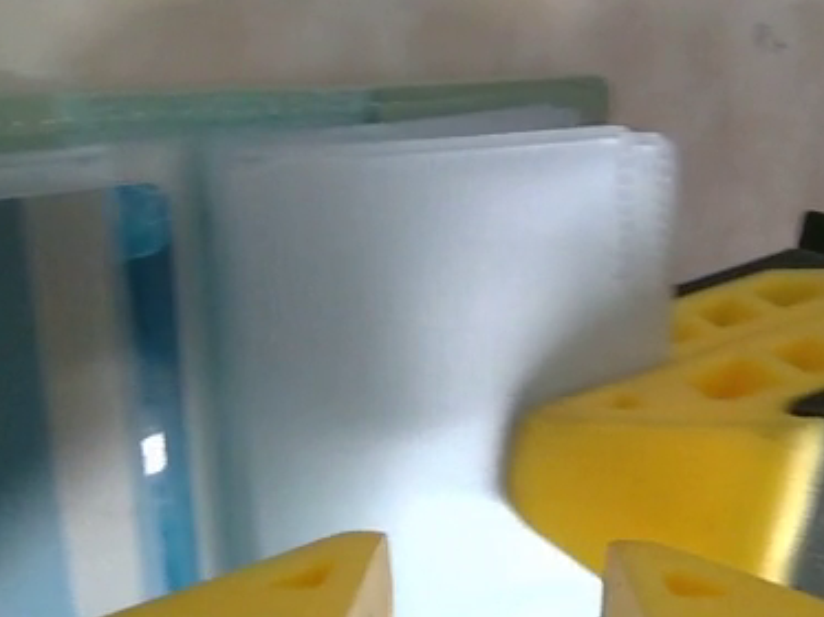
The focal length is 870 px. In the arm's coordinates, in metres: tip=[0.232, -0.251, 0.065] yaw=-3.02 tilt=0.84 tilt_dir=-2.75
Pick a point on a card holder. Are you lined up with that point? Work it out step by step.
Card holder: pixel (45, 366)
Where the gripper would land if lowered vertically: (365, 502)
Offset right in the picture ≈ -0.027 m
Offset up in the picture ≈ 0.019 m
Picture right, in the arm's axes = (cos(yaw), sin(yaw)) = (cos(-3.02), sin(-3.02)) = (-0.993, -0.121)
Picture up, in the arm's axes = (-sin(yaw), cos(yaw)) = (0.121, -0.993)
Move = offset right × picture right + offset up × picture up = -0.027 × (-0.993, -0.121) + 0.019 × (0.121, -0.993) = (0.029, -0.016) m
Target = tip + move = (0.232, -0.251) + (0.029, -0.016) = (0.261, -0.267) m
Distance to move = √(0.029² + (-0.016)²) = 0.033 m
Lined up (within 0.02 m)? 0.033 ≥ 0.02, so no
